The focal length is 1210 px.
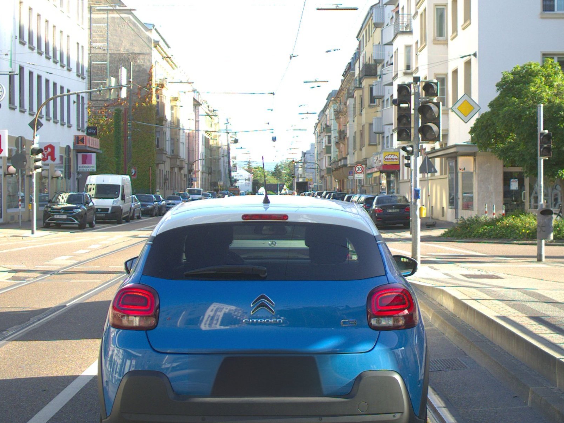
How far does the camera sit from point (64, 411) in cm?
832

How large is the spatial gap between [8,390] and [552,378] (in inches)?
162

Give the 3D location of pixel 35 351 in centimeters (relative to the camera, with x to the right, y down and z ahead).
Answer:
(-238, 134, 1172)

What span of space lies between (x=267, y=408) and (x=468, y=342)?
6.05 meters

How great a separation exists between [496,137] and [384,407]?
36.1 m

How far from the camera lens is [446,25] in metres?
56.6

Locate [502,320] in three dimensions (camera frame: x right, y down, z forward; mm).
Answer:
(2038, 1007, 11157)

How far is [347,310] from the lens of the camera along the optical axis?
5.90 meters

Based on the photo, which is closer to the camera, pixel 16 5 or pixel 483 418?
pixel 483 418

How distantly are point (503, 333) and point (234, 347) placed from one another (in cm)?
568

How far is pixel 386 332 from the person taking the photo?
5.91 meters

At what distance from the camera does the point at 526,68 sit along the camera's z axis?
136ft

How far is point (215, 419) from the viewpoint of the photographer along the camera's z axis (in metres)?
5.73

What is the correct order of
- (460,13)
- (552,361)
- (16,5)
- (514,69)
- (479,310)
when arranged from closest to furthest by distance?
(552,361) → (479,310) → (514,69) → (16,5) → (460,13)

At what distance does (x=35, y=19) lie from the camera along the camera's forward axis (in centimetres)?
5741

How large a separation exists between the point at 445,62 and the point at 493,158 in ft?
32.1

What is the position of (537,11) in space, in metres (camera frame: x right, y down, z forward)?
(10.16, -7.93, 47.92)

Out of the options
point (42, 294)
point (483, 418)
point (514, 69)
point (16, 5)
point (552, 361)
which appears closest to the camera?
point (483, 418)

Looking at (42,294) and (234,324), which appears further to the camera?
(42,294)

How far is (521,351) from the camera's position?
1013cm

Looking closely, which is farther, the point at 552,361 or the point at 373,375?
the point at 552,361

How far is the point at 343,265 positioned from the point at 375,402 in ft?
2.24

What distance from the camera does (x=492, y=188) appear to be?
158 feet
